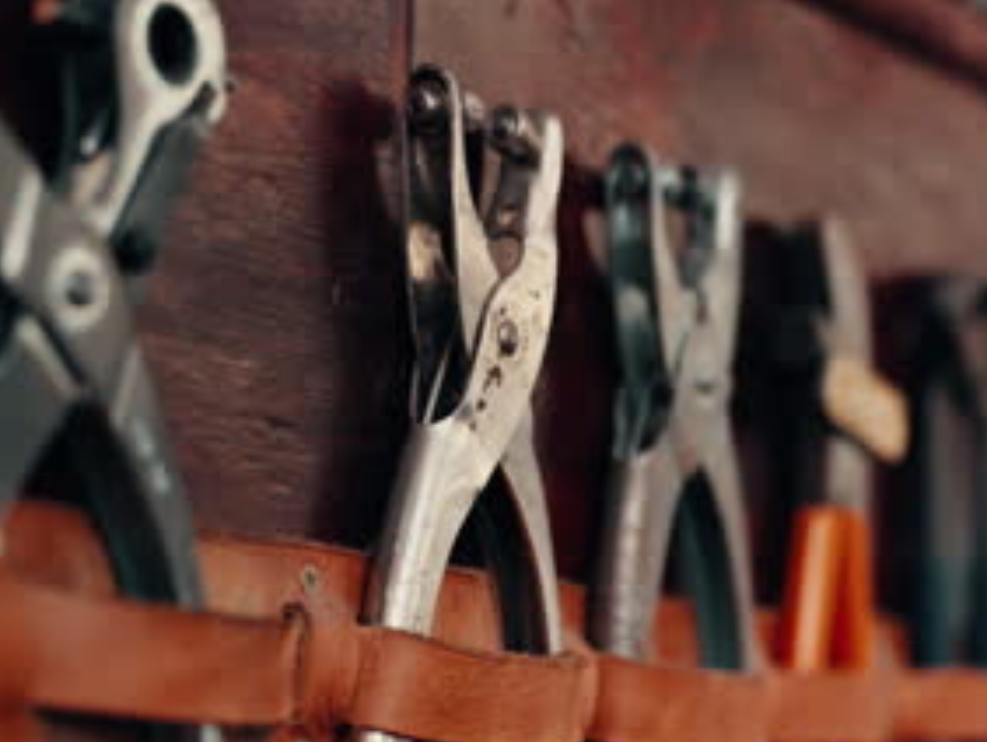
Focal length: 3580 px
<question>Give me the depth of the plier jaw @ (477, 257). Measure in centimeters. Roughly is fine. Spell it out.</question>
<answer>Seventy-seven centimetres</answer>
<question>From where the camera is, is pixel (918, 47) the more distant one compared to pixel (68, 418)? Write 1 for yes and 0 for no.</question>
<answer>1</answer>
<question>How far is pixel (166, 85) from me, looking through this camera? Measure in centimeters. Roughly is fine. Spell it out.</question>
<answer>Seventy-two centimetres</answer>
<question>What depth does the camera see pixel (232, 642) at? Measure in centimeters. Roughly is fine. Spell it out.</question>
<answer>Seventy-two centimetres</answer>
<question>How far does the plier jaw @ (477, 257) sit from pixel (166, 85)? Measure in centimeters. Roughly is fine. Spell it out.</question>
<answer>Nine centimetres</answer>
